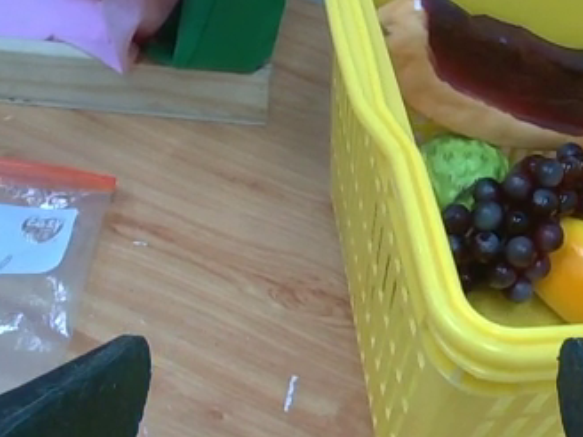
Prompt: Check whether the distance from the camera to the basket @ <484, 421> is below 0.12 meters.
Response: Nope.

Prompt: Where along the depth axis is point <171, 418>, counting from the camera? Roughly is fine.
Response: Roughly 0.42 meters.

Prompt: Camera-to-point <505, 119> range? Roughly is fine.
Response: 0.48 meters from the camera.

Prompt: What's the camera-distance offset of point <303, 130> beyond point <361, 219>? Roughly is fine.
Response: My estimate is 0.21 meters.

Prompt: What depth would a depth sensor at the camera report for point <317, 107>? Roughly is fine.
Response: About 0.62 meters.

Prompt: What's the z-distance of point <297, 77> from the camera? Roughly is fine.
Response: About 0.64 meters.

